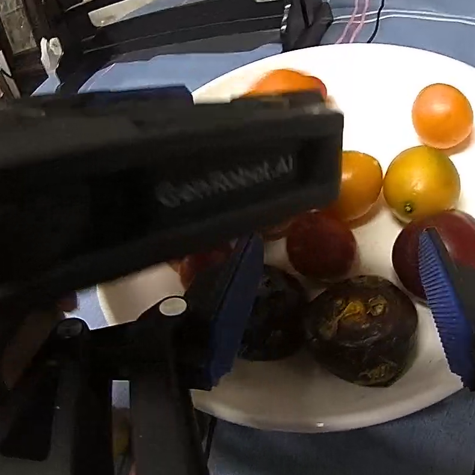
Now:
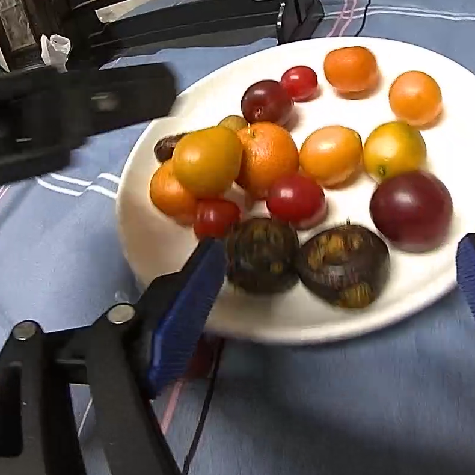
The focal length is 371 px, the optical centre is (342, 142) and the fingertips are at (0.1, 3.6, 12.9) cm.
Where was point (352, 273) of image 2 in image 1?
[373, 342]
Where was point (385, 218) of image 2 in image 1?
[413, 270]
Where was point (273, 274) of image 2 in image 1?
[276, 343]
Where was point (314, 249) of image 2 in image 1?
[326, 310]
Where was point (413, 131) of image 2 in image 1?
[443, 158]
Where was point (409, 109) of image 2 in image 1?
[436, 130]
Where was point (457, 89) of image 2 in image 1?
out of view
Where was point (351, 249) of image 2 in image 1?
[372, 311]
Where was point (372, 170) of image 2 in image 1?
[396, 206]
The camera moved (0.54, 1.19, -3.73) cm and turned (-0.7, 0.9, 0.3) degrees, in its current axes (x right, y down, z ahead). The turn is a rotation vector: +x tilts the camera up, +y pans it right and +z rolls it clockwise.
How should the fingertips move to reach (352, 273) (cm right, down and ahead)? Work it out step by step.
Same point in image 1: (373, 342)
Lens distortion: too large to triangulate
Estimated depth ≈ 15.4 cm
Right of the camera ≈ 0.4 cm
Down from the camera ≈ 5.7 cm
From the fingertips = (right, down, depth) − fingertips = (0.4, 5.7, 15.4) − (0.1, 3.6, 12.9) = (0.3, 2.1, 2.5) cm
Is that point where the fingertips would close? no
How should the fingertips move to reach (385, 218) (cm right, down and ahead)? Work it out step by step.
Same point in image 1: (413, 270)
Lens distortion: too large to triangulate
Estimated depth ≈ 17.2 cm
Right of the camera = (x − centre x) × depth / focal length = (385 − 342) × 17.2 / 371 = 2.0 cm
Down from the camera = (y − centre y) × depth / focal length = (218 − 142) × 17.2 / 371 = 3.5 cm
From the fingertips = (right, down, depth) − fingertips = (2.0, 3.5, 17.2) − (0.1, 3.6, 12.9) = (1.9, -0.1, 4.3) cm
Is that point where the fingertips would close? no
